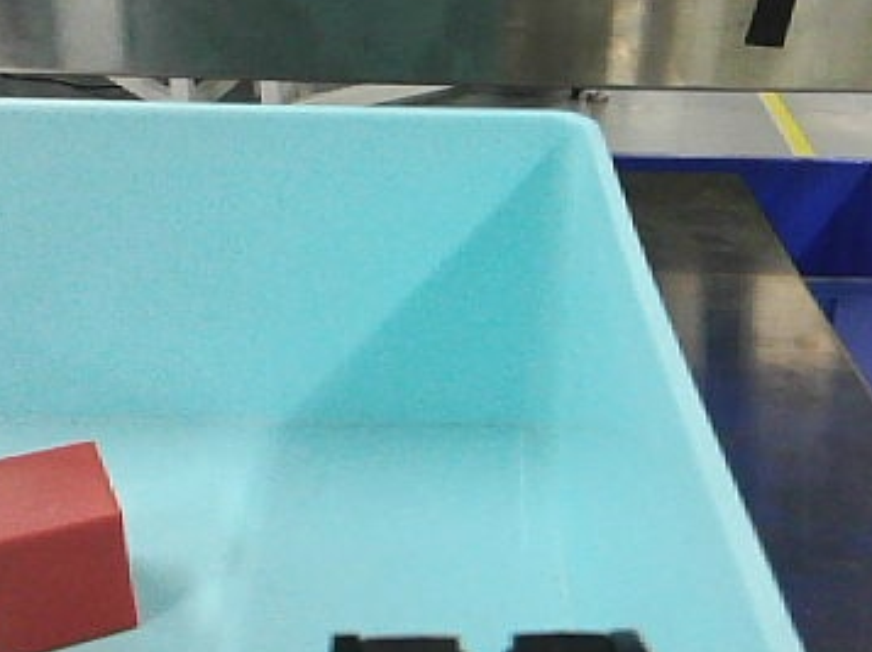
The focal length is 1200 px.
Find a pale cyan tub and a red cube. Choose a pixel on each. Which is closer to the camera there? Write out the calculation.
Pale cyan tub: at (692, 452), depth: about 19.2 cm
Red cube: at (47, 553), depth: about 27.4 cm
Comparison: 19.2 < 27.4
Closer to the camera: pale cyan tub
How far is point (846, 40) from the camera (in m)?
0.55
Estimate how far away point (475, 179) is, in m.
0.35
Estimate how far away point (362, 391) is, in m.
0.38
